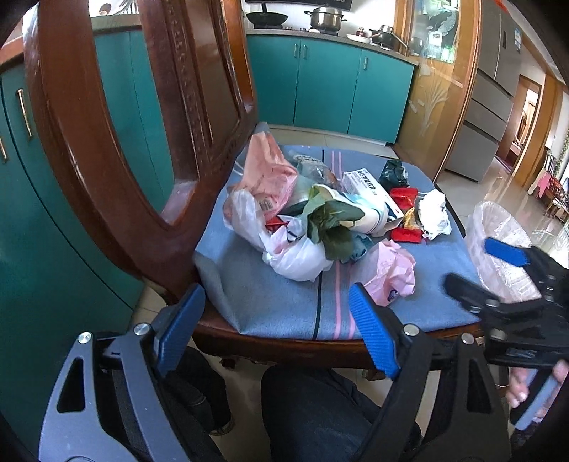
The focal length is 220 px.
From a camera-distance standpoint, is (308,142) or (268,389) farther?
(308,142)

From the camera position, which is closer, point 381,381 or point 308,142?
point 381,381

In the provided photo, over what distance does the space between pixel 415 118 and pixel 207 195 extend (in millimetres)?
1638

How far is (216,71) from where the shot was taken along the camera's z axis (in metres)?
0.215

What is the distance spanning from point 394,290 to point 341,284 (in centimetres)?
6.1

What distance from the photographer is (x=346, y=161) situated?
1.343 ft

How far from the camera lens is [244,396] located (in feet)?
1.451

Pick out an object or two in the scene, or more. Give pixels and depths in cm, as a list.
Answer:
- leafy vegetable (331, 224): 18.4 cm
- blue cushion (277, 302): 21.5 cm
- wooden chair (107, 149): 8.5 cm

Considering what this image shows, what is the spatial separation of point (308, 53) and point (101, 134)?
5.098ft

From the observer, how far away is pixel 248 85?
0.357 meters

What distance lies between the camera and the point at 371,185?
316mm

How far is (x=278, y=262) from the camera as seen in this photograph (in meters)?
0.207

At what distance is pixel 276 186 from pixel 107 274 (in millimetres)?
499

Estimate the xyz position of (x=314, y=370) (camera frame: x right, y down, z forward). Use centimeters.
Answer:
(7.9, 29.0, 37.5)

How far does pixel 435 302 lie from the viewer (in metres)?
0.203

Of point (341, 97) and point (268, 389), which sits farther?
point (341, 97)

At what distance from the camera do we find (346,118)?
143.4cm

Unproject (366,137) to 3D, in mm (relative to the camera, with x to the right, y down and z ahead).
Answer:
(726, -730, 1524)
